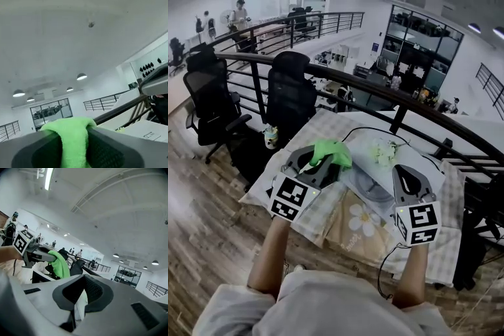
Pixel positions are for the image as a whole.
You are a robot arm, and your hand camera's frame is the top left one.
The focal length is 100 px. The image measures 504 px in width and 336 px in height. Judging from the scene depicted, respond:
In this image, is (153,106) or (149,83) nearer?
(149,83)

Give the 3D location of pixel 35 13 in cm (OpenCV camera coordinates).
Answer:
(-121.0, -180.1, 194.6)

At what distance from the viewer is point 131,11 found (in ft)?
9.246

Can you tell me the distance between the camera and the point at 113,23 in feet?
10.411

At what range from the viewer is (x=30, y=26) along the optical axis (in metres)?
2.216

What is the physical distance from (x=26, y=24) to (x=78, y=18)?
154.8 centimetres

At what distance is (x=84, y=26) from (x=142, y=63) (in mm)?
3808

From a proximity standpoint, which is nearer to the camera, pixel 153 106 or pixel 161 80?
pixel 161 80

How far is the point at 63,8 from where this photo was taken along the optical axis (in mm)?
2121

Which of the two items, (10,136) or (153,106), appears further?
(10,136)

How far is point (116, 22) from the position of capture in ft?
10.418

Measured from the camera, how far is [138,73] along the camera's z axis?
16.801ft

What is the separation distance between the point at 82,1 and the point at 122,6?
56.19 inches

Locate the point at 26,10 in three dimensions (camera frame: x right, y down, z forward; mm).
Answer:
(-1381, -1804, 1737)

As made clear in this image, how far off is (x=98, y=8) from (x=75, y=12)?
2.457ft

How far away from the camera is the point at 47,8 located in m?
1.945

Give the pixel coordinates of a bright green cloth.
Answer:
(71, 154)

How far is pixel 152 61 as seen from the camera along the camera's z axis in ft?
14.362
